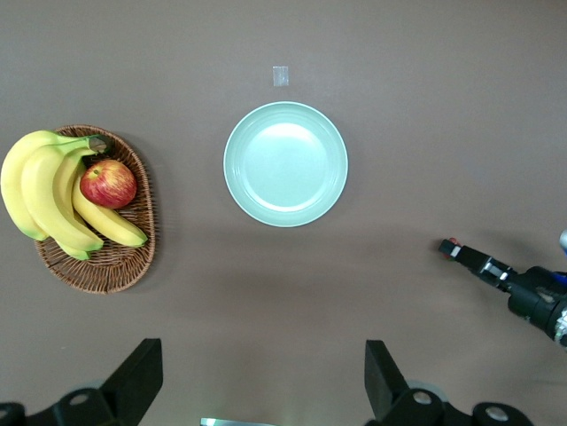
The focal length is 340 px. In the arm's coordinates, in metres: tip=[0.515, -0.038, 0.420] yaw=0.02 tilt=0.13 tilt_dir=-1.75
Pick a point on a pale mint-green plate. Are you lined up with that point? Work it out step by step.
Pale mint-green plate: pixel (286, 160)
Where the gripper would land: (286, 200)
Error right in the image: about 0.001 m
Error up in the image: about 0.066 m
Image right, in the arm's axes = (cos(yaw), sin(yaw)) = (cos(0.02), sin(0.02)) = (1.000, 0.020)
Image up, in the arm's axes = (-sin(yaw), cos(yaw)) = (-0.020, 1.000)
Move = error right * image right + error up * image up = 0.001 * (1.000, 0.020) + 0.066 * (-0.020, 1.000) = (0.000, 0.066) m
New position = tip + move = (0.515, -0.038) + (0.000, 0.066) = (0.515, 0.028) m
Length of the move = sqrt(0.000^2 + 0.066^2) = 0.066 m
Lined up (within 0.02 m)? 0.066 >= 0.02, so no
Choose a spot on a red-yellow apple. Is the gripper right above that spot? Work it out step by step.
Red-yellow apple: pixel (109, 185)
Where the gripper would land: (286, 200)
Error right in the image: about -0.259 m
Error up in the image: about 0.039 m
Image right, in the arm's axes = (cos(yaw), sin(yaw)) = (cos(0.02), sin(0.02)) = (1.000, 0.020)
Image up, in the arm's axes = (-sin(yaw), cos(yaw)) = (-0.020, 1.000)
Move = error right * image right + error up * image up = -0.259 * (1.000, 0.020) + 0.039 * (-0.020, 1.000) = (-0.260, 0.034) m
New position = tip + move = (0.515, -0.038) + (-0.260, 0.034) = (0.255, -0.004) m
Length of the move = sqrt((-0.260)^2 + 0.034^2) = 0.262 m
Lined up (within 0.02 m)? 0.262 >= 0.02, so no
